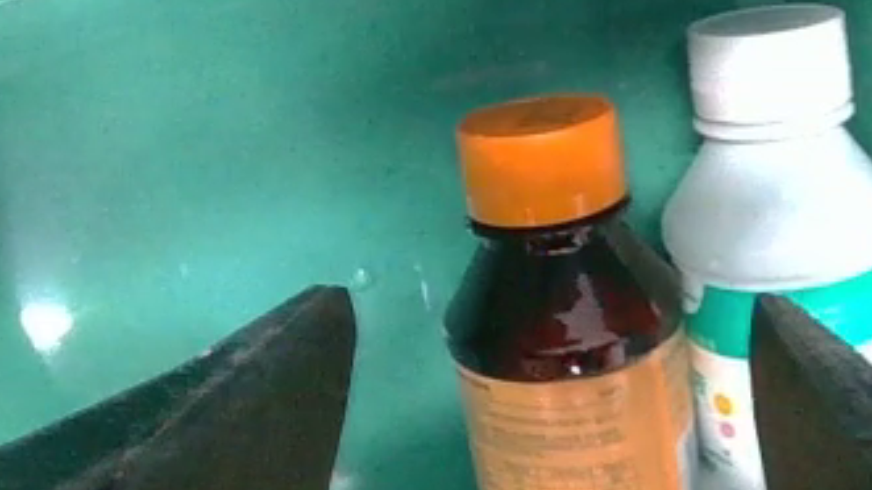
the orange cap located at column 544, row 159 less than 2 centimeters from the end effector fingertips
Answer yes or no. No
the teal label located at column 860, row 306 less than 2.4 centimeters from the end effector fingertips
Answer yes or no. No
the white bottle located at column 783, row 206 less than 12 centimeters from the end effector fingertips
Answer yes or no. Yes
